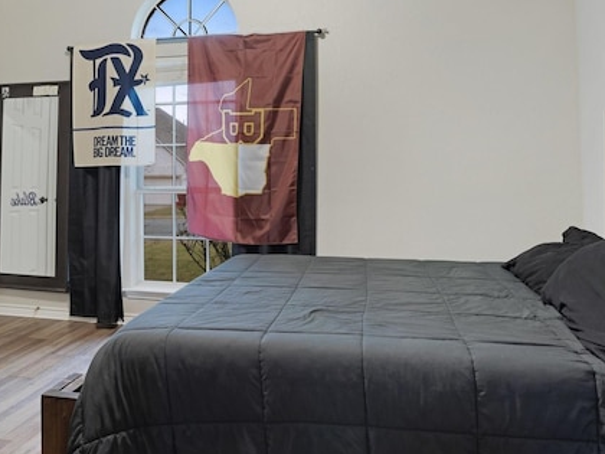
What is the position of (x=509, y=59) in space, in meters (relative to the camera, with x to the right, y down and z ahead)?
(1.35, -1.11, 3.40)

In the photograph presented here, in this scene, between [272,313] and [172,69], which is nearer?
[272,313]

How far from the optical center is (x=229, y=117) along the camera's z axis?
11.8 feet

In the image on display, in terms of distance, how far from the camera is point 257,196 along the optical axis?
362 centimetres

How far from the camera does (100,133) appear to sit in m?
3.73

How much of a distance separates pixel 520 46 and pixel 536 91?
0.31m

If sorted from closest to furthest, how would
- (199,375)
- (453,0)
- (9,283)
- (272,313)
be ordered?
(199,375)
(272,313)
(453,0)
(9,283)

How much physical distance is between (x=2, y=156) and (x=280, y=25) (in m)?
2.53

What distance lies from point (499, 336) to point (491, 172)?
2176 mm

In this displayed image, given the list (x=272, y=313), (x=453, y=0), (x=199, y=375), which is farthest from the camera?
(x=453, y=0)

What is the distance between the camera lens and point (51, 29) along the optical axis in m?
3.88

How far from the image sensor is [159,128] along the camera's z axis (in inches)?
157

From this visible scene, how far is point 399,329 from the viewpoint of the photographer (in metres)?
1.56

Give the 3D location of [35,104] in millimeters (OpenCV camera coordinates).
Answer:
(-2189, -1002, 3939)

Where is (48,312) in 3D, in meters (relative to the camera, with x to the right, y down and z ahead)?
(-2.08, 0.69, 4.08)

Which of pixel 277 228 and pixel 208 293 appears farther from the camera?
pixel 277 228

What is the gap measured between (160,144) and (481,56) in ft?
8.07

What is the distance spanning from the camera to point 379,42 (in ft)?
11.5

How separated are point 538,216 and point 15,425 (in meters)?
3.23

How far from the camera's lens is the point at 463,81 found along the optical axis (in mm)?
3452

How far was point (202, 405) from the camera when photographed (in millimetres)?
1424

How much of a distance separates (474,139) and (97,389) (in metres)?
2.86
